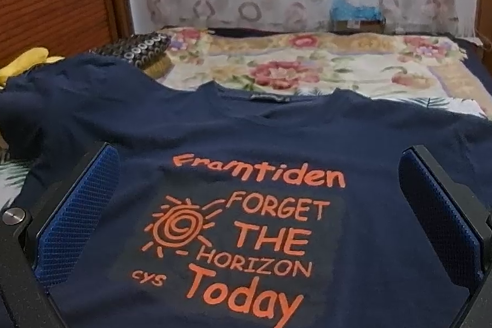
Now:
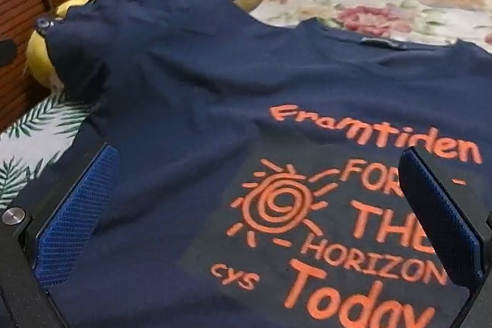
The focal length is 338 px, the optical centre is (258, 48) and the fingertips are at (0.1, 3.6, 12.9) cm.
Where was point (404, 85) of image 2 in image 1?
[284, 132]
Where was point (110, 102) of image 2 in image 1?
[48, 158]
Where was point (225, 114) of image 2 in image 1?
[138, 164]
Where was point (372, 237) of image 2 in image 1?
[251, 246]
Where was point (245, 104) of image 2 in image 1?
[153, 155]
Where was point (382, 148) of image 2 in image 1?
[260, 182]
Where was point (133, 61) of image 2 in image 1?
[63, 125]
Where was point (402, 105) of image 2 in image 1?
[281, 147]
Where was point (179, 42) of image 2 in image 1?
[98, 108]
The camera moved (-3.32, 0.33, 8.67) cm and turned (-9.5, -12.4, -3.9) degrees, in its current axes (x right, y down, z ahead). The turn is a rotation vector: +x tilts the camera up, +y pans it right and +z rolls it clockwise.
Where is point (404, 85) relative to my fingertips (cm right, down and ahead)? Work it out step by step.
In image 1: (284, 132)
Lens distortion: too large to triangulate
Estimated depth ≈ 31.9 cm
Right of the camera ≈ 14.8 cm
Down from the camera ≈ 3.8 cm
Offset = (right, down, depth) − fingertips = (14.8, 3.8, 31.9) − (0.1, 3.6, 12.9) = (14.7, 0.2, 19.0) cm
Would the fingertips close on that exact spot? no
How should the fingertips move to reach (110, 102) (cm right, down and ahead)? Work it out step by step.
In image 1: (48, 158)
Lens distortion: too large to triangulate
Estimated depth ≈ 29.4 cm
Right of the camera ≈ -13.8 cm
Down from the camera ≈ 5.1 cm
Offset = (right, down, depth) − fingertips = (-13.8, 5.1, 29.4) − (0.1, 3.6, 12.9) = (-13.9, 1.5, 16.5) cm
Would the fingertips close on that exact spot? no
